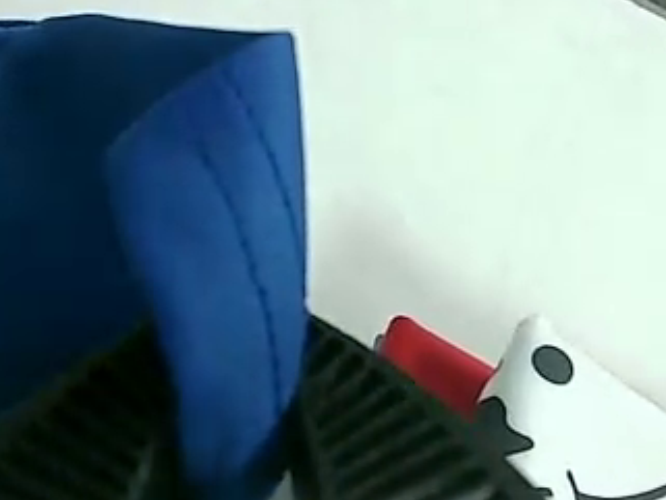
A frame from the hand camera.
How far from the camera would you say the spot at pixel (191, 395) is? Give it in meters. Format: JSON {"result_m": 0.111}
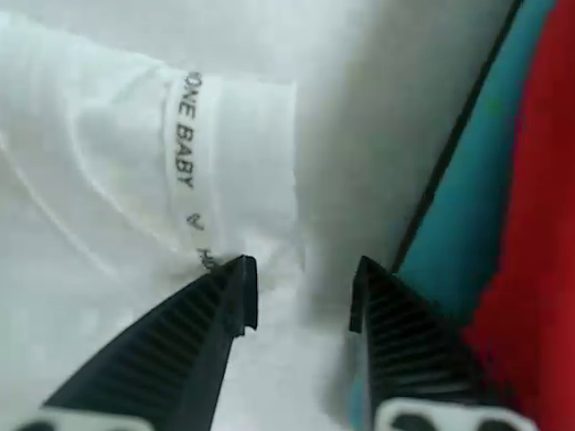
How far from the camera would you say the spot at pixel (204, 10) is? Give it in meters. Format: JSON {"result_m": 0.120}
